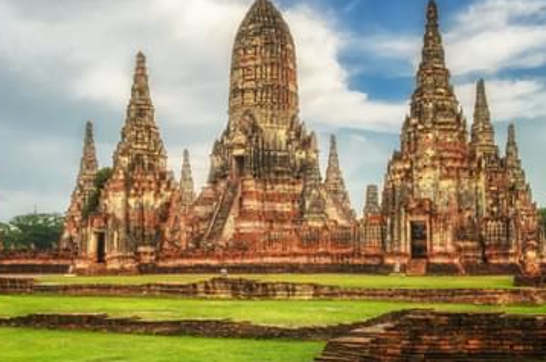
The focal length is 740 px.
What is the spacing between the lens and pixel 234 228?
50.3 m

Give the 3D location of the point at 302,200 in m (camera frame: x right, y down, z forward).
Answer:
(2.08, 1.40, 52.25)

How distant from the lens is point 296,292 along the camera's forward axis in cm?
2395

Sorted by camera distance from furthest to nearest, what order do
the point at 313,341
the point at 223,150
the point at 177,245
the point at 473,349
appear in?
the point at 223,150 → the point at 177,245 → the point at 313,341 → the point at 473,349

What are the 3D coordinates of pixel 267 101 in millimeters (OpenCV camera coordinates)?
(-403, -5856, 55076)

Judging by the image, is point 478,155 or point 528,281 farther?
point 478,155

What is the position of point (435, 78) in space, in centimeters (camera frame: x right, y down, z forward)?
(931, -585, 4291)

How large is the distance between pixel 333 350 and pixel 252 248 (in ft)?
100

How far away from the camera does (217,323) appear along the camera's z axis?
16.0 metres

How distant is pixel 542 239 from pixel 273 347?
4004 cm

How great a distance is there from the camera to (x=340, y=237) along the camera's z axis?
40811 millimetres

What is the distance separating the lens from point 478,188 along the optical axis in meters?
43.0

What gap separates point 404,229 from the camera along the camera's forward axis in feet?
124

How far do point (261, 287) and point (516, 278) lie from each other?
29.5 feet

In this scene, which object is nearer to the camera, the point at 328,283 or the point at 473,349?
the point at 473,349

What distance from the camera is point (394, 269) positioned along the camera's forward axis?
120 ft

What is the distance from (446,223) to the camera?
38.0m

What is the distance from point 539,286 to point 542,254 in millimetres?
22316

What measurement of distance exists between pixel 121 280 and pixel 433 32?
23.0 m

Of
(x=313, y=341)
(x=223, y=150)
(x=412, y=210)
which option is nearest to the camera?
(x=313, y=341)

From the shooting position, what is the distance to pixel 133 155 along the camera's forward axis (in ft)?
154

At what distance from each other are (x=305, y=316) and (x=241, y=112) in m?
39.3

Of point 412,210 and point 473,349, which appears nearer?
point 473,349
